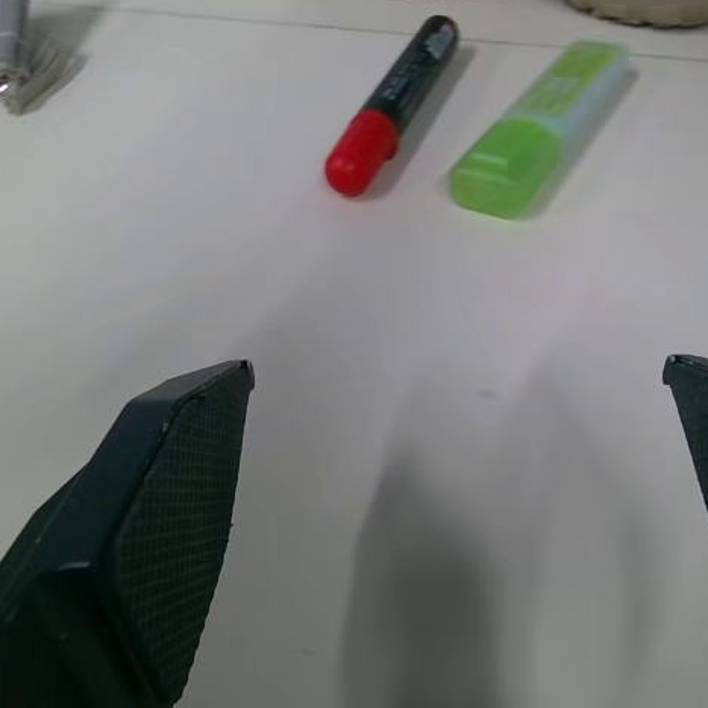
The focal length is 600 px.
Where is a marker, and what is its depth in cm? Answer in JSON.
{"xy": [369, 143], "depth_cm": 20.6}
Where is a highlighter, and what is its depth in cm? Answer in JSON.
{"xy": [504, 173], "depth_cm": 18.8}
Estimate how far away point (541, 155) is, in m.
0.194
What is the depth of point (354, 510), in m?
0.133
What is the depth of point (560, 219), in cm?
19.6
